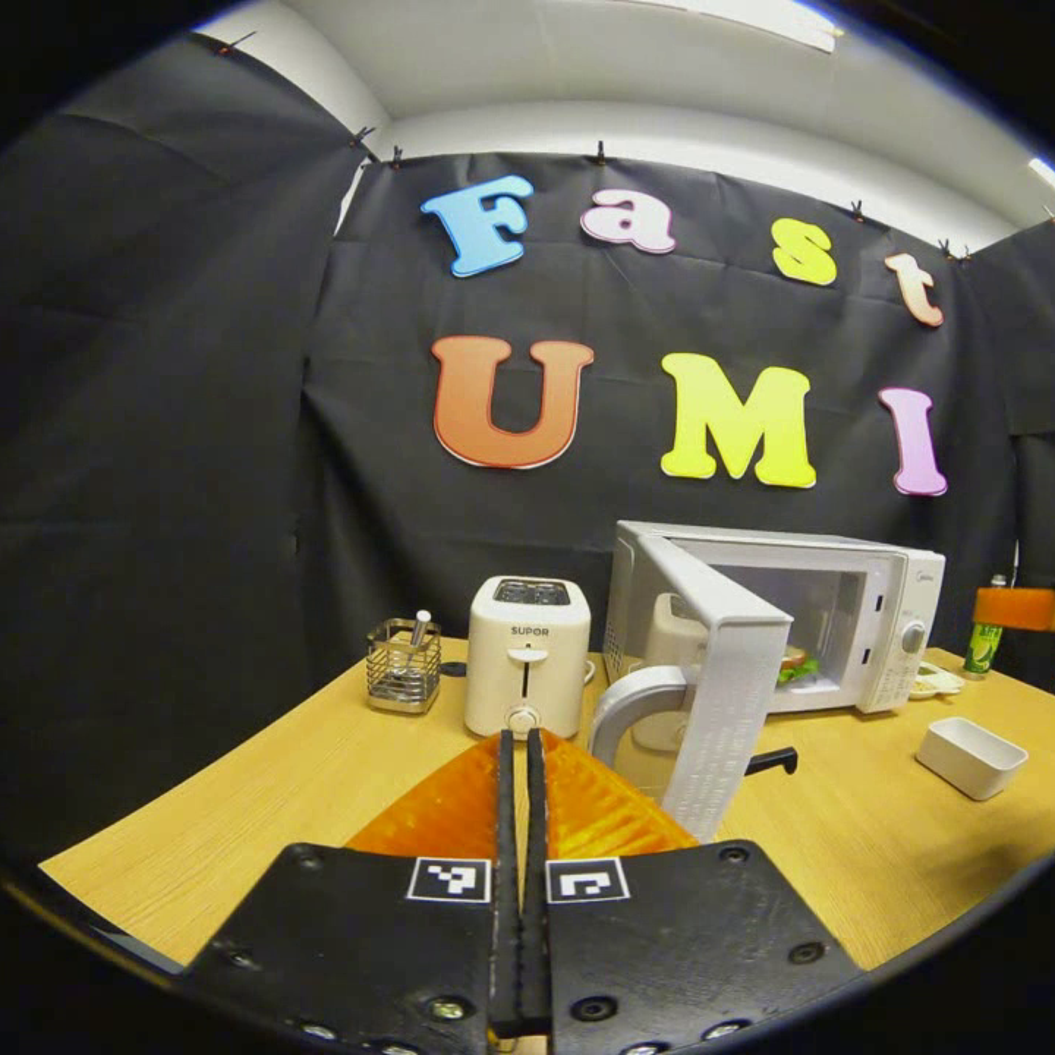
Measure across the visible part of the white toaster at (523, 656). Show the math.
Real size ~ 10.4 cm
Edges: (467, 653), (587, 661)
Size in pixels = sqrt((587 - 467)**2 + (661 - 653)**2) = 120 px
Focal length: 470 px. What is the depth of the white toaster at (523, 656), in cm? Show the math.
Distance = focal length * real size / size in pixels = 470 * 10.4 / 120 = 40.7 cm
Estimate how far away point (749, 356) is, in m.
0.809
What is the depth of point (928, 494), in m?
0.760
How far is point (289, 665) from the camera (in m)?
0.775
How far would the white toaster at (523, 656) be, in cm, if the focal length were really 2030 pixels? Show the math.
Distance = focal length * real size / size in pixels = 2030 * 10.4 / 120 = 175.9 cm
